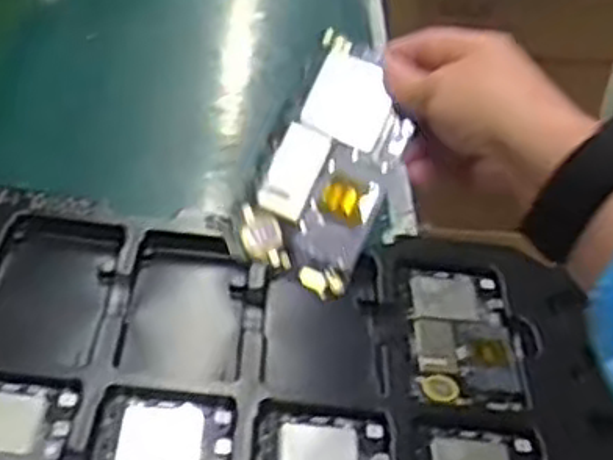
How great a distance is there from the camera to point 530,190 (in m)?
0.401

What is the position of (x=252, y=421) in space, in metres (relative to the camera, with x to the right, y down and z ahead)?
(-0.029, 0.104, 0.515)

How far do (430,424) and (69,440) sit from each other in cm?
19.6

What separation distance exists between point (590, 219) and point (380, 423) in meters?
0.194

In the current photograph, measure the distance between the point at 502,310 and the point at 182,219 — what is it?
222 millimetres

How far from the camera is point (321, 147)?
48.1 centimetres

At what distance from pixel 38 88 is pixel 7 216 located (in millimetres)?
246

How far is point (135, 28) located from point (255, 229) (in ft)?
1.769

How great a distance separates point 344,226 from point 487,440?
153 millimetres

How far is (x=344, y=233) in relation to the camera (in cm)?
47.2

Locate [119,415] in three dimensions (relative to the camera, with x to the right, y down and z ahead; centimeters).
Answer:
(-10.0, 9.9, 50.8)

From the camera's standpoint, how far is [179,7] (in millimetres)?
1000

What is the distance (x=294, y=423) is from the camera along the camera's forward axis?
1.712 feet

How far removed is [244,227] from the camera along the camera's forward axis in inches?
18.79

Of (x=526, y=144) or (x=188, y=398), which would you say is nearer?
(x=526, y=144)

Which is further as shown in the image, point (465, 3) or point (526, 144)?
point (465, 3)

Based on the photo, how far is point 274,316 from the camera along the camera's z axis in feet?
2.103

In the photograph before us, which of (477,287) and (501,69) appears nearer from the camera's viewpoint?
(501,69)

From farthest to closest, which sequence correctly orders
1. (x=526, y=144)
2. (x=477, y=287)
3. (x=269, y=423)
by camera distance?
1. (x=477, y=287)
2. (x=269, y=423)
3. (x=526, y=144)

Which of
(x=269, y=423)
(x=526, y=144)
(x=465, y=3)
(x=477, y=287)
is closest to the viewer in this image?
(x=526, y=144)

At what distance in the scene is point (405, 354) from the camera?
0.571 metres

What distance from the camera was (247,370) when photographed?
0.543m

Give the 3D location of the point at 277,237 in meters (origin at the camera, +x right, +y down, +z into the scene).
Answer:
(-0.014, 0.004, 0.474)
